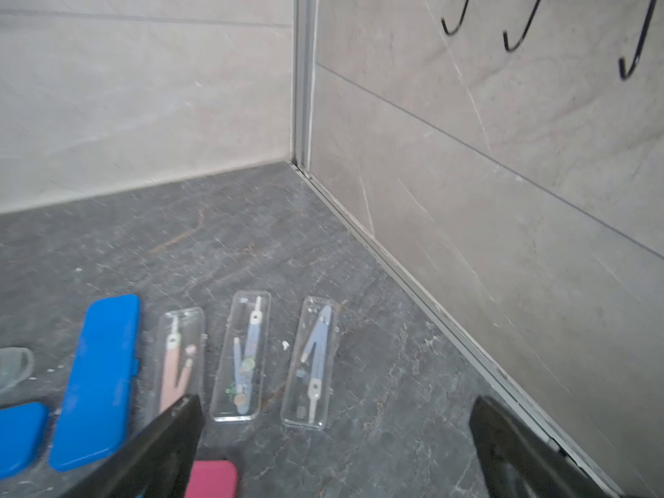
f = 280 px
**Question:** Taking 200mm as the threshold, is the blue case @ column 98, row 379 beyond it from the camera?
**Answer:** yes

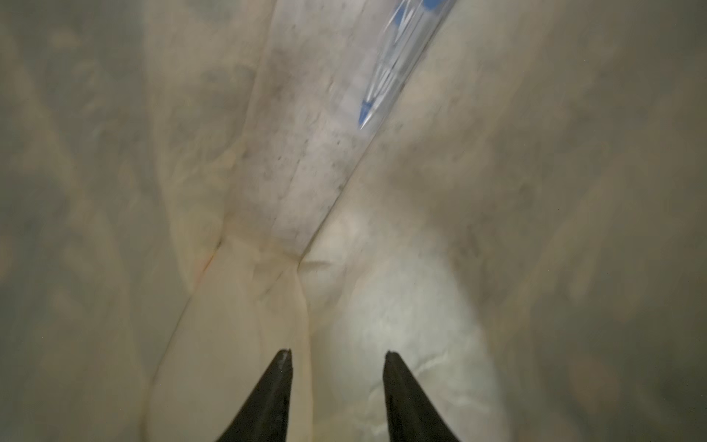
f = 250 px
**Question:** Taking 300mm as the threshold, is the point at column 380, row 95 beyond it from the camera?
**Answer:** no

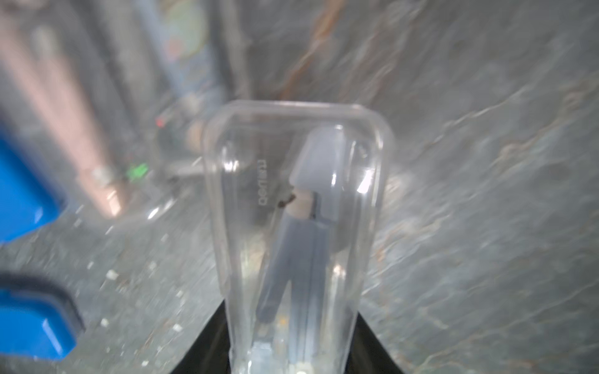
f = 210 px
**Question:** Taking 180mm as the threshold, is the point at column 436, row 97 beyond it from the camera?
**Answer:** no

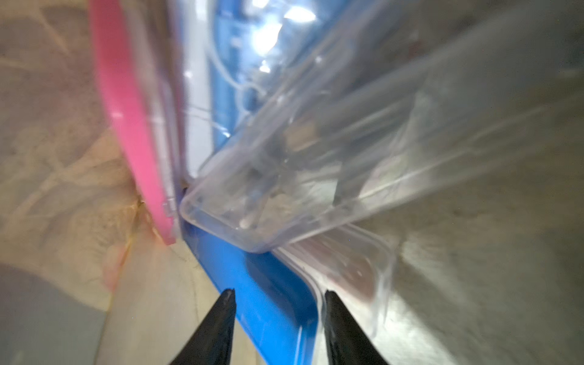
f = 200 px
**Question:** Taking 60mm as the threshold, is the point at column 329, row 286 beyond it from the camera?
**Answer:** yes

